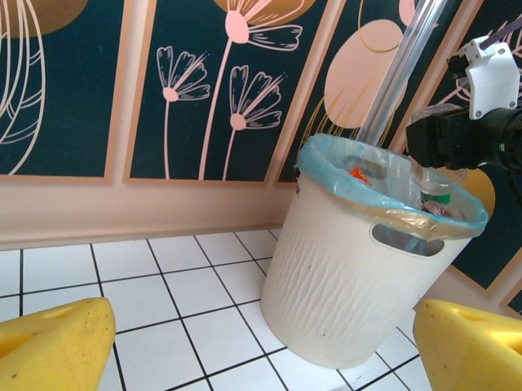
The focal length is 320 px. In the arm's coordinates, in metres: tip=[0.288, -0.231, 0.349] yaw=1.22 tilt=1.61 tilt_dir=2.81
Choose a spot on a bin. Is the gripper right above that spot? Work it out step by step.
Bin: at (343, 283)
Spot straight below the gripper: below the picture
Gap right in the picture: about 0.163 m
Gap up in the picture: about 0.264 m
Picture right, in the arm's axes = (cos(yaw), sin(yaw)) = (cos(1.22), sin(1.22)) = (0.344, 0.939)
Picture up, in the arm's axes = (-sin(yaw), cos(yaw)) = (-0.939, 0.344)
Move = gap right * picture right + gap up * picture up = 0.163 * (0.344, 0.939) + 0.264 * (-0.939, 0.344) = (-0.192, 0.244) m
Goal = tip + move = (0.288, -0.231) + (-0.192, 0.244) = (0.096, 0.013) m
Distance to move = sqrt((-0.192)^2 + 0.244^2) = 0.310 m
Lined up (within 0.02 m)? 0.310 >= 0.02, so no
